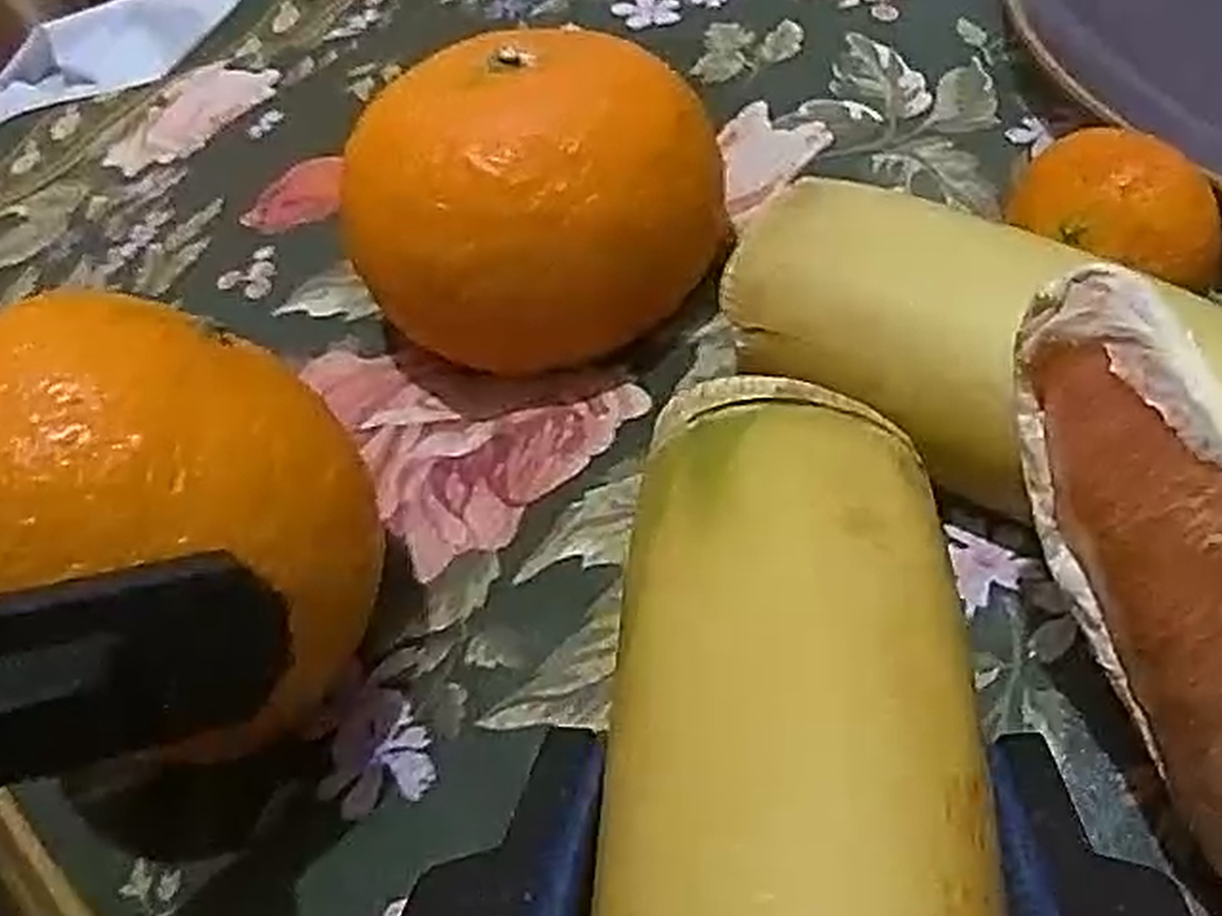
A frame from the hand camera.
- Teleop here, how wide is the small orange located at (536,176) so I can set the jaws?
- 6.0 cm.
